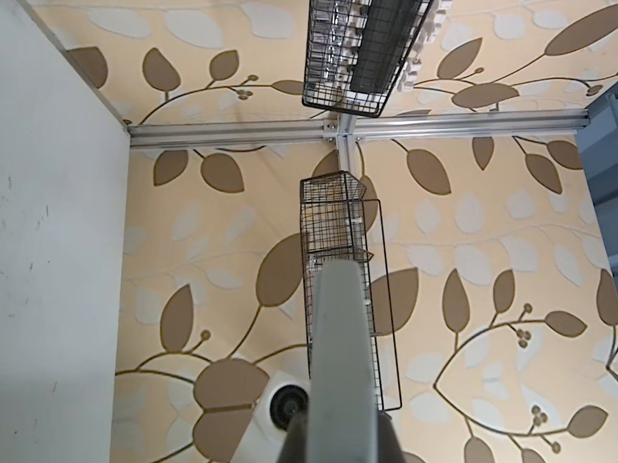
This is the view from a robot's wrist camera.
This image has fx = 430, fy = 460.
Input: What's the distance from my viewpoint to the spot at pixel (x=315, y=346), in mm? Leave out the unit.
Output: 80
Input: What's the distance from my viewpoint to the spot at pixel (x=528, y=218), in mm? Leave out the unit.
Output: 843
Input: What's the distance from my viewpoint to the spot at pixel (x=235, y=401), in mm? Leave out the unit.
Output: 763
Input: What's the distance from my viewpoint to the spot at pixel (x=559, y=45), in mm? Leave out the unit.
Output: 651
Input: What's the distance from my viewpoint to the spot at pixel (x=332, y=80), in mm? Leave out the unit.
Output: 420
